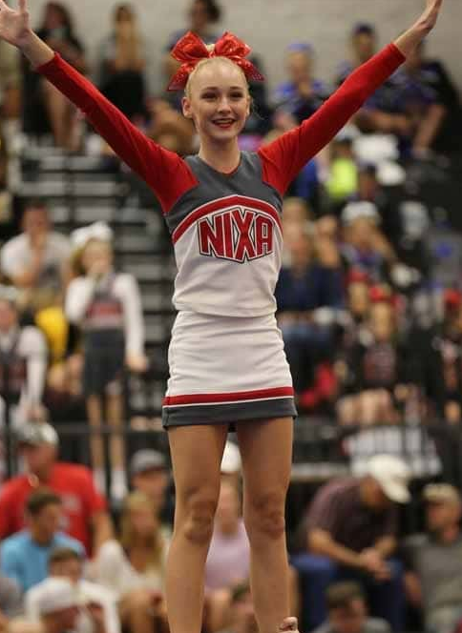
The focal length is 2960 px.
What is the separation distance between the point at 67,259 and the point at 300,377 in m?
1.71

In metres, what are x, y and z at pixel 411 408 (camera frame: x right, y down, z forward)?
(1.11, 0.56, 18.10)

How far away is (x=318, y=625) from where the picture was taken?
15.4m

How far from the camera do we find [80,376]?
1722cm

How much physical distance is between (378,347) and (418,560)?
238 centimetres

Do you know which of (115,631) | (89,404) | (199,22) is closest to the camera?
(115,631)

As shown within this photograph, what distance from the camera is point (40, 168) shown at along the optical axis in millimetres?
22579

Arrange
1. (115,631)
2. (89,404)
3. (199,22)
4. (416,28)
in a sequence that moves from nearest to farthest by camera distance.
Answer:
1. (416,28)
2. (115,631)
3. (89,404)
4. (199,22)

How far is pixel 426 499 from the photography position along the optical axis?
1621 centimetres

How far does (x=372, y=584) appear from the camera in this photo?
15.7m

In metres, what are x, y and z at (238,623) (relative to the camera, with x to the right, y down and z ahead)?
(0.03, 1.42, 13.67)

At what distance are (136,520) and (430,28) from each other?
644 centimetres

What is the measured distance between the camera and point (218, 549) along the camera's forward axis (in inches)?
596

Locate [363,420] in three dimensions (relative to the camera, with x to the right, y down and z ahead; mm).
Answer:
(787, 622, 17615)

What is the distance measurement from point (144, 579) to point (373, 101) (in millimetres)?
9913

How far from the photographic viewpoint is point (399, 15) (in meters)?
15.3

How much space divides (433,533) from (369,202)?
22.0 feet

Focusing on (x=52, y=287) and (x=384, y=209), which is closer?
(x=52, y=287)

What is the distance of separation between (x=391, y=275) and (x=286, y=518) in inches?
165

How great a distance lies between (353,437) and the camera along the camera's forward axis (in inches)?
678

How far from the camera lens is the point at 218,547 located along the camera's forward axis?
15.2 metres

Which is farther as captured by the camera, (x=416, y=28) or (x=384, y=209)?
(x=384, y=209)

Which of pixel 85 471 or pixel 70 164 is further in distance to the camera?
pixel 70 164
